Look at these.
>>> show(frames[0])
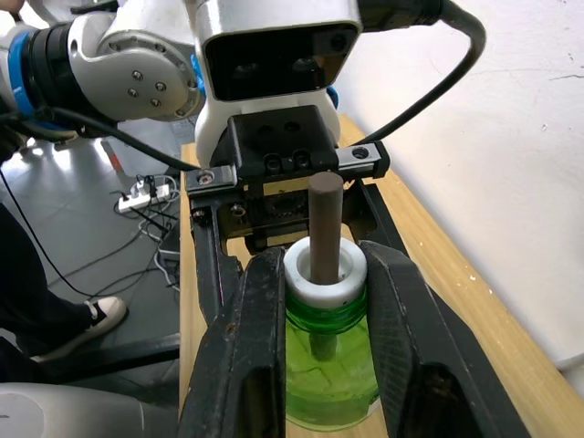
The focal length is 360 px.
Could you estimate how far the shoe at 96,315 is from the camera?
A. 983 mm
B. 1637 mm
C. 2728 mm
A.
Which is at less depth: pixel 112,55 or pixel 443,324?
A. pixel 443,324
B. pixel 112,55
A.
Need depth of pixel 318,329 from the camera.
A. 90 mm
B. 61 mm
A.
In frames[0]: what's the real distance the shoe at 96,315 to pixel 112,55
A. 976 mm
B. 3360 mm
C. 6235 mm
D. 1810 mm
A.
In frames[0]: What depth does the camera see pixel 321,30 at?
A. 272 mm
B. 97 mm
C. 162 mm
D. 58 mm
B.
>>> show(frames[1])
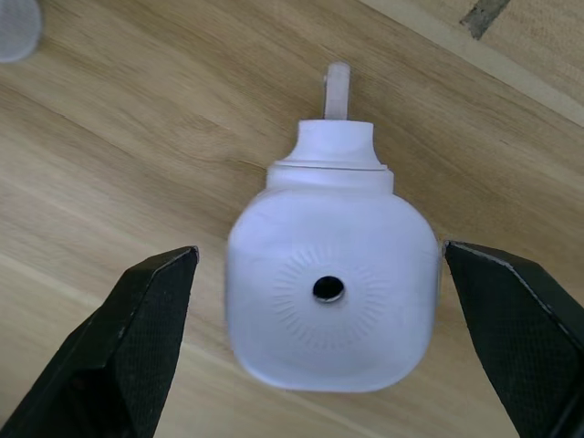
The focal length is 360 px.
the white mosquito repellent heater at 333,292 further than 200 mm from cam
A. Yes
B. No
B.
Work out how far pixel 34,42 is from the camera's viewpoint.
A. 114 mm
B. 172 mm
A.
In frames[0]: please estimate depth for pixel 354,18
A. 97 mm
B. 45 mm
A.
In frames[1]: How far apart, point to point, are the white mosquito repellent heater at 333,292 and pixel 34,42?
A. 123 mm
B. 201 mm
A.
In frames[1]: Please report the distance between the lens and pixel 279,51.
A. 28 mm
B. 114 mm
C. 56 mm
B.
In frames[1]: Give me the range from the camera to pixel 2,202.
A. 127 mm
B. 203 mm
A.
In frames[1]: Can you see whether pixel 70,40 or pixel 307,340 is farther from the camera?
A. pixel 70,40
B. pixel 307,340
A.
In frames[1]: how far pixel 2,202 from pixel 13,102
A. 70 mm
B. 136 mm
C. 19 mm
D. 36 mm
D.
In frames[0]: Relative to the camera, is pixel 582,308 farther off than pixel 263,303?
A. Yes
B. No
A.
